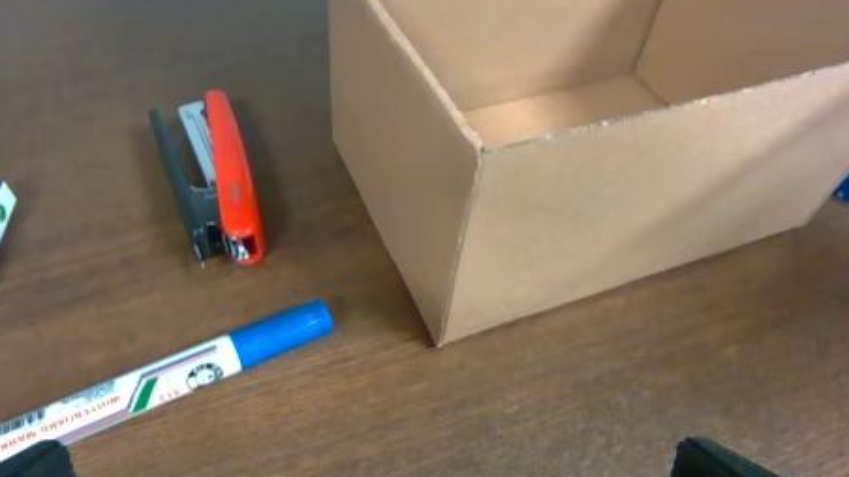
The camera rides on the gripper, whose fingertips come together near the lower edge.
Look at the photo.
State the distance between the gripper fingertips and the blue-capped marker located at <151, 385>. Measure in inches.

Approx. 5.7 inches

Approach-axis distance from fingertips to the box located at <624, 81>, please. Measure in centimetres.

Approx. 29.4 centimetres

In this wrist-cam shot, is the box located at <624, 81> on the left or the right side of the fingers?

Right

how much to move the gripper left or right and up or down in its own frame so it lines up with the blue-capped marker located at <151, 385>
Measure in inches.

Left: 3.2 inches, down: 2.5 inches

